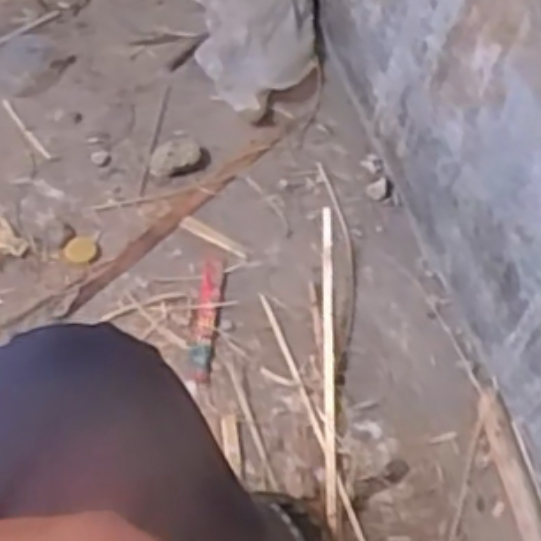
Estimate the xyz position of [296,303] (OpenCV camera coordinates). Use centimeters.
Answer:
(2.9, 3.7, 117.5)

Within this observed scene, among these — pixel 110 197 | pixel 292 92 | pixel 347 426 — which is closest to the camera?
pixel 347 426

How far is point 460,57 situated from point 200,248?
37.8 centimetres

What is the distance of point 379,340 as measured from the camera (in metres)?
1.168

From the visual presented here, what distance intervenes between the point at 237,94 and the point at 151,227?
235mm

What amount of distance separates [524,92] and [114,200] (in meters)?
0.511

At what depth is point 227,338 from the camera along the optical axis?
113.3 cm

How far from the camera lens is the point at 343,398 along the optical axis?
1111 mm

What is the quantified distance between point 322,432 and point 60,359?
23.11 inches

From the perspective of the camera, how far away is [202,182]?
125.6 cm

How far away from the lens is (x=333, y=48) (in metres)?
1.398

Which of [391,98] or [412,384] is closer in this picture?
[412,384]

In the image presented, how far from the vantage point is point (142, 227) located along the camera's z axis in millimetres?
1215

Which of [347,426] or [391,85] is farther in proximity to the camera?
[391,85]

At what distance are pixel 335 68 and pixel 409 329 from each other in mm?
437

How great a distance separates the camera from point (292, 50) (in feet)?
4.374

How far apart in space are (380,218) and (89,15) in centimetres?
53.1

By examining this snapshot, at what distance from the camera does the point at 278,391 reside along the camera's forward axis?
1108 mm

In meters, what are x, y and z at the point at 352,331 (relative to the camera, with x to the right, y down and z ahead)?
(0.093, 0.069, 1.162)

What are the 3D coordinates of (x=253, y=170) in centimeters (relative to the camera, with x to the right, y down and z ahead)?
(-2.2, -13.0, 128.6)

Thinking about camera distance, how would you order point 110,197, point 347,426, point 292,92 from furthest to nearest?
point 292,92 → point 110,197 → point 347,426

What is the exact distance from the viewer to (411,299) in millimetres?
1210
